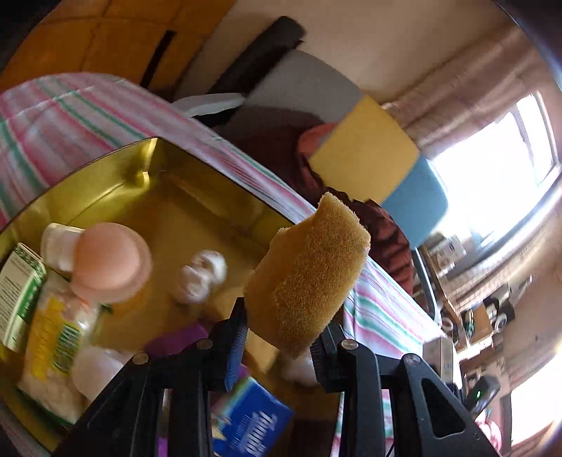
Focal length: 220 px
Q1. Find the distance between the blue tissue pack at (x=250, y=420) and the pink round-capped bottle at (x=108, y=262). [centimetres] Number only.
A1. 14.7

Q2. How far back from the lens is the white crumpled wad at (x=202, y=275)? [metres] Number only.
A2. 0.153

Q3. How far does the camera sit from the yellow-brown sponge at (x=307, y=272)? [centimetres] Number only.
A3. 7.7

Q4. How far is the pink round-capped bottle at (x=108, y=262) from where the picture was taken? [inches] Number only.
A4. 4.6

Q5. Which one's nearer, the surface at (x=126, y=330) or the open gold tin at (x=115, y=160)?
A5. surface at (x=126, y=330)

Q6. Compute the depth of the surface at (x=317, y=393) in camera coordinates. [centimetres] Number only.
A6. 15.2

